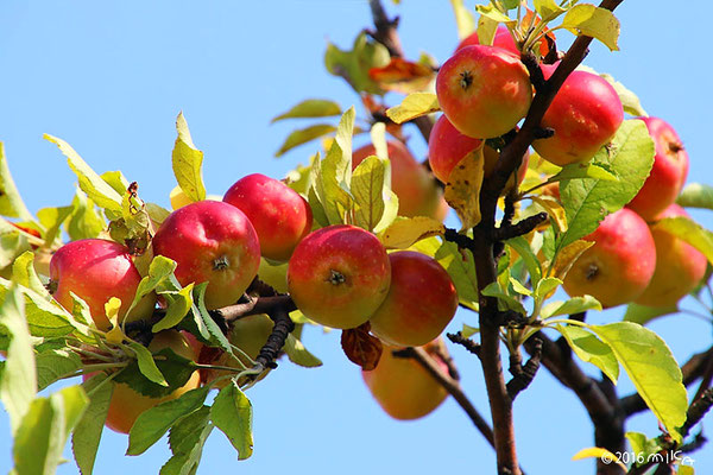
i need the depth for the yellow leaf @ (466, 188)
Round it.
83 cm
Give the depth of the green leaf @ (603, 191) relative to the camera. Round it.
86 cm
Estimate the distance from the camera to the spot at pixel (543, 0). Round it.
77 cm
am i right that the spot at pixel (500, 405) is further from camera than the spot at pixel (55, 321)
yes
